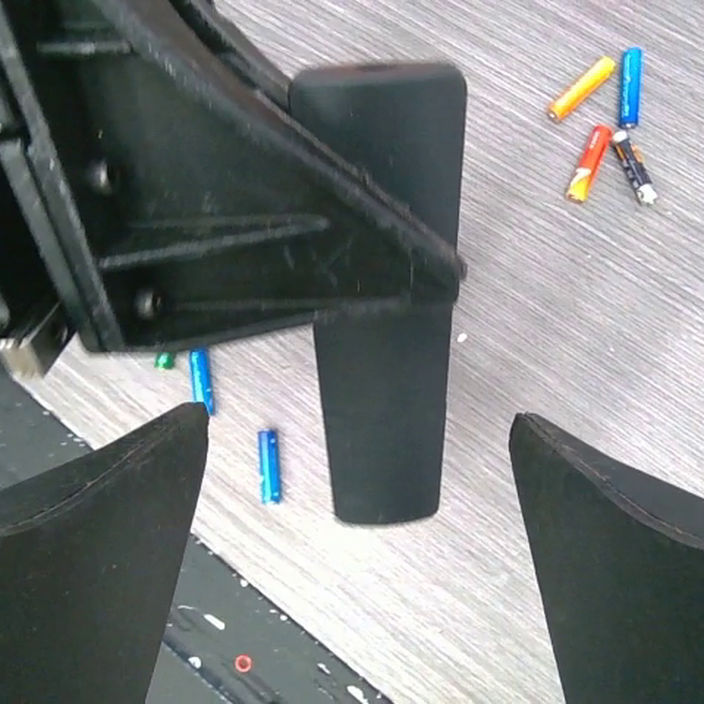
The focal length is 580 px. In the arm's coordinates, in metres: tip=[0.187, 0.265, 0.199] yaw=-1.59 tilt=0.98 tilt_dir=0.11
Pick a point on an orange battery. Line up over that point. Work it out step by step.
Orange battery: pixel (578, 189)
Going straight down, the gripper lands at: (369, 419)
Offset right in the image ≈ 0.089 m
Offset up in the image ≈ 0.124 m
Image right, in the arm's axes = (cos(yaw), sin(yaw)) = (cos(-1.59), sin(-1.59)) = (-0.019, -1.000)
Image up, in the arm's axes = (-sin(yaw), cos(yaw)) = (1.000, -0.019)
Move = offset right * image right + offset up * image up = 0.089 * (-0.019, -1.000) + 0.124 * (1.000, -0.019) = (0.122, -0.091) m
New position = tip + move = (0.187, 0.265) + (0.122, -0.091) = (0.309, 0.174) m
Length of the move = sqrt(0.122^2 + (-0.091)^2) = 0.152 m
Lined up before moving (within 0.02 m)? 0.152 >= 0.02, so no
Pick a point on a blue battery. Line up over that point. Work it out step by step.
Blue battery: pixel (631, 79)
Going straight down, the gripper lands at: (369, 419)
Offset right in the image ≈ 0.118 m
Offset up in the image ≈ 0.184 m
Image right, in the arm's axes = (cos(yaw), sin(yaw)) = (cos(-1.59), sin(-1.59)) = (-0.019, -1.000)
Image up, in the arm's axes = (-sin(yaw), cos(yaw)) = (1.000, -0.019)
Move = offset right * image right + offset up * image up = 0.118 * (-0.019, -1.000) + 0.184 * (1.000, -0.019) = (0.182, -0.121) m
New position = tip + move = (0.187, 0.265) + (0.182, -0.121) = (0.369, 0.144) m
Length of the move = sqrt(0.182^2 + (-0.121)^2) = 0.219 m
Lined up before moving (within 0.02 m)? 0.219 >= 0.02, so no
